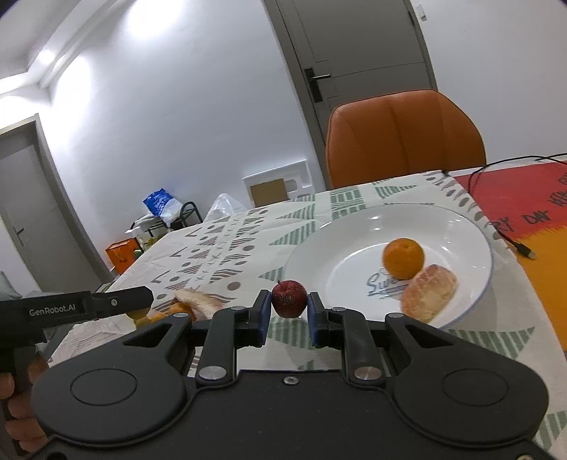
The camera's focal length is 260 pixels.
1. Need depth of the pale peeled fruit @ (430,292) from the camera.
The camera is 20.1 centimetres from the pale peeled fruit @ (430,292).
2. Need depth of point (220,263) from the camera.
The camera is 39.1 centimetres from point (220,263).
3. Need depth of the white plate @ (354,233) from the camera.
The camera is 31.7 centimetres from the white plate @ (354,233).
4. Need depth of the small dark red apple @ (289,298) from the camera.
The camera is 12.5 centimetres from the small dark red apple @ (289,298).
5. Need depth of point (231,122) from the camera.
The camera is 163.7 centimetres from point (231,122).
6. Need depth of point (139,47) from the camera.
The camera is 138.2 centimetres from point (139,47).
